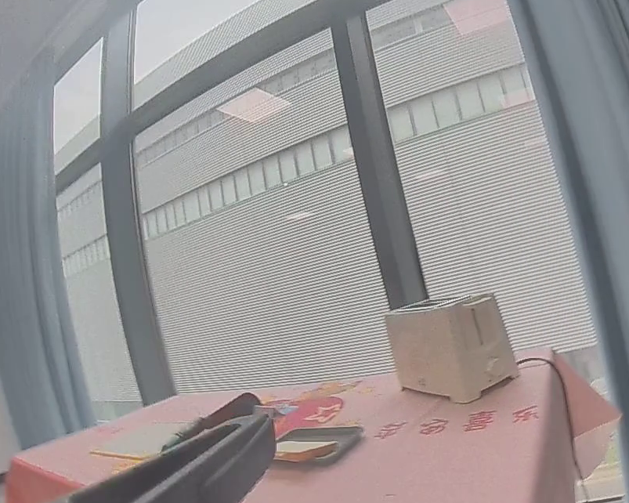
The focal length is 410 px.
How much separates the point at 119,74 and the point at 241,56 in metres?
1.046

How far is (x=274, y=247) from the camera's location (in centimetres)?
164.1

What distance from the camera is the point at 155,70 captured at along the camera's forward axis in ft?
6.988

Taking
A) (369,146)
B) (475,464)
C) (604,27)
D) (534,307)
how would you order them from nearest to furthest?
1. (475,464)
2. (604,27)
3. (534,307)
4. (369,146)

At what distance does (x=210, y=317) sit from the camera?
74.70 inches

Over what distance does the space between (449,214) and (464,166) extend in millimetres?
159

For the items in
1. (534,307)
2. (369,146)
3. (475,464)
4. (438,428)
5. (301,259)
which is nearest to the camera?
(475,464)

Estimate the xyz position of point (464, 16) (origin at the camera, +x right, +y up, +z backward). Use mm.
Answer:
(443, 781, -1148)

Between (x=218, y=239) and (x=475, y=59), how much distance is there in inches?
49.90

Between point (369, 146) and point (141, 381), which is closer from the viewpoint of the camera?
point (369, 146)

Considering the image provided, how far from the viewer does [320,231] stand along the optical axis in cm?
150.4

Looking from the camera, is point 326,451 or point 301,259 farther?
point 301,259

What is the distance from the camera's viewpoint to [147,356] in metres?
2.097

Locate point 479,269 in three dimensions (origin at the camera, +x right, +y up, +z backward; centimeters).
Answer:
(49.5, -6.1, -117.2)

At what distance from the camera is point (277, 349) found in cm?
166.6

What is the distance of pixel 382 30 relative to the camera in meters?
1.323

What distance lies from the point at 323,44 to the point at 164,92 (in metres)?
0.916

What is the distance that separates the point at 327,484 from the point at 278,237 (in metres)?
1.204

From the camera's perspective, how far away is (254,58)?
1.631m

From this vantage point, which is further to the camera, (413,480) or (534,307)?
(534,307)

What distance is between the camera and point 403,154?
1.298 metres

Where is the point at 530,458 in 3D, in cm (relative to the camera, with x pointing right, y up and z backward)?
(21.1, -22.8, -36.4)

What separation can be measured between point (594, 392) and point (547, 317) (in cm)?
40.4
